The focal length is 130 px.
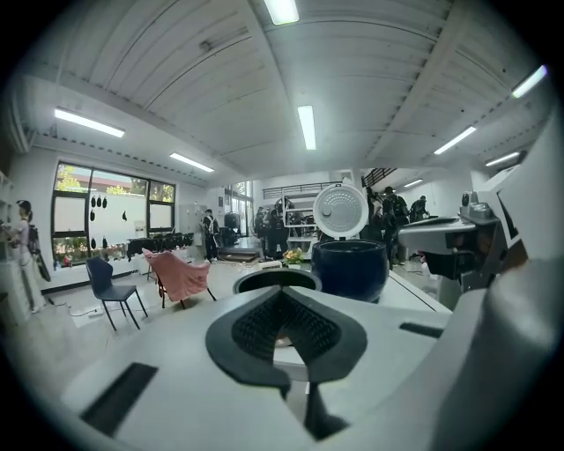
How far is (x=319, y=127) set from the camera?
2.188 meters

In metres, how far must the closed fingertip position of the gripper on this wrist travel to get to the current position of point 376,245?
0.491

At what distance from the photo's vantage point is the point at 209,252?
3.914m

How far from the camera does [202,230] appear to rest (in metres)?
4.011

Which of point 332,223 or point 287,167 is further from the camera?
point 287,167

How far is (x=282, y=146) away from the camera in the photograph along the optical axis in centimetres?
287.1

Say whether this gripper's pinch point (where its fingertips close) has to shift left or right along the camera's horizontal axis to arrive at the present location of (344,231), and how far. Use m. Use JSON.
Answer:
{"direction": "right", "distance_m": 0.301}

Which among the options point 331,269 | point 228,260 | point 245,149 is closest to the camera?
point 331,269

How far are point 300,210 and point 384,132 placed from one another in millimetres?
2755

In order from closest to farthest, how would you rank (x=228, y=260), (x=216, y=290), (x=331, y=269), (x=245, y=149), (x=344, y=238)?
1. (x=331, y=269)
2. (x=344, y=238)
3. (x=216, y=290)
4. (x=245, y=149)
5. (x=228, y=260)

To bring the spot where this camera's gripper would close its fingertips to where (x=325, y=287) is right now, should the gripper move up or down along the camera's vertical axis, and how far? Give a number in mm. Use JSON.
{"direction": "down", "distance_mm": 160}

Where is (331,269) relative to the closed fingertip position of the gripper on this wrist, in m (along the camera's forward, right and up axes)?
(0.282, 0.155, -0.093)

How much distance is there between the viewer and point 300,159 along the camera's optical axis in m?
3.556

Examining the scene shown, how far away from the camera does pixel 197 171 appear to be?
372.1 cm

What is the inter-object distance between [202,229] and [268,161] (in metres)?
3.008

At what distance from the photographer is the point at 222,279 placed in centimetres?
245.8

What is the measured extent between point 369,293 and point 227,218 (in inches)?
234.49

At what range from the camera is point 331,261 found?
0.397 metres

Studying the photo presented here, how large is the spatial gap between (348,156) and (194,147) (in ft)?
12.716

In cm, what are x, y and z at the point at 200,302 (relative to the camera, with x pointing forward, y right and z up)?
(161.2, -117.3, -117.4)

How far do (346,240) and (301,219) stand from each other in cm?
315.9

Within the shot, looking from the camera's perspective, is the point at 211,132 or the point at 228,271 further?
the point at 228,271

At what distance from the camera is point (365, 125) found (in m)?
1.993

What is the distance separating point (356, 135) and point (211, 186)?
16.161 ft

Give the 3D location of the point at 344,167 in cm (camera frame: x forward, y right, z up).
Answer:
(354.6, 189.1, 164.2)

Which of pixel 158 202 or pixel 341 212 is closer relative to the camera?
pixel 341 212

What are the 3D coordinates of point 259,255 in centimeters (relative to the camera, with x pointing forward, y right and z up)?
(421.5, -67.2, -106.9)
